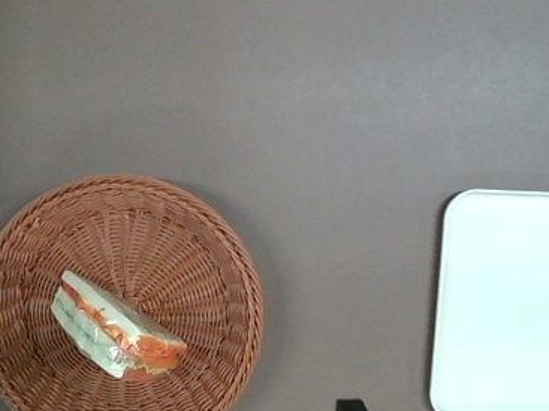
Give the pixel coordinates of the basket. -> (210,245)
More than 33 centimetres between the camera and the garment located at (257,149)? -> Not visible
